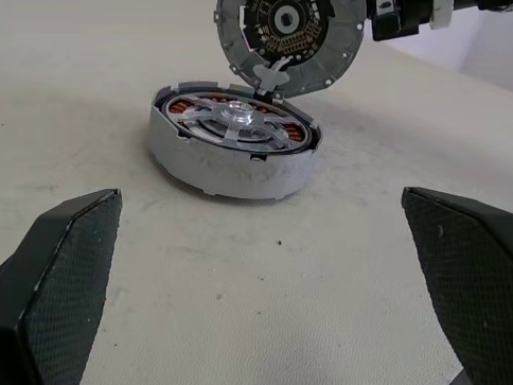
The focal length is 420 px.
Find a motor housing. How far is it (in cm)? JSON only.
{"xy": [231, 153], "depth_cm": 19.7}
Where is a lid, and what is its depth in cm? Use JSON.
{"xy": [292, 13], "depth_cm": 23.2}
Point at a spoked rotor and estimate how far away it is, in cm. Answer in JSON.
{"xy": [243, 120], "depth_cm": 22.6}
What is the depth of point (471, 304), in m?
0.076
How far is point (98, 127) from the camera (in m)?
0.249
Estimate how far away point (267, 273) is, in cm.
17.2
